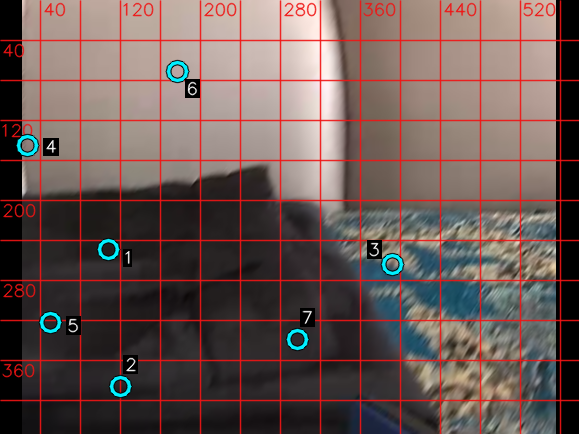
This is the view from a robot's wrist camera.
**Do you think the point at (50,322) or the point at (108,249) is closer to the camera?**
The point at (50,322).

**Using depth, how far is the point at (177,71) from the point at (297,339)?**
340 mm.

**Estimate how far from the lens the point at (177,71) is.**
480 mm.

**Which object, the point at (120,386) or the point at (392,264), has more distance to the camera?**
The point at (392,264).

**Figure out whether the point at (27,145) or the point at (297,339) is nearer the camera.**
The point at (297,339).

